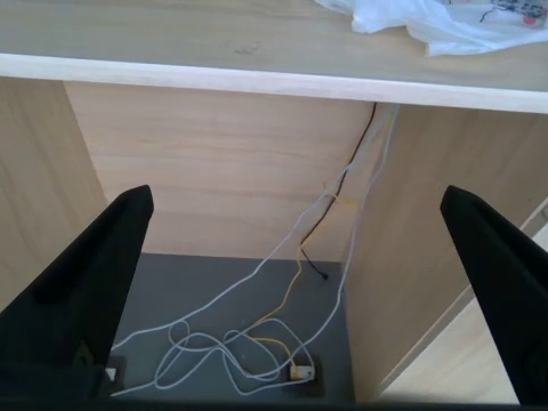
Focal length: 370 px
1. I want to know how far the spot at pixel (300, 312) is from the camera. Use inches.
Depth: 47.1 in.
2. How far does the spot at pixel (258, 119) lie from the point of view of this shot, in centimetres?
Approximately 90.8 cm.
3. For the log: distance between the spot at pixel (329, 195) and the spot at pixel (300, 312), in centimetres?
I get 38.6 cm.
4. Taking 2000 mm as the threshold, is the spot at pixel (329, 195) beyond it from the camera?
no
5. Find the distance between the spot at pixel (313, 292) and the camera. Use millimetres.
The depth is 1240 mm.
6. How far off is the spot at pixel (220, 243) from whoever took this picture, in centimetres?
It's 125.8 cm away.
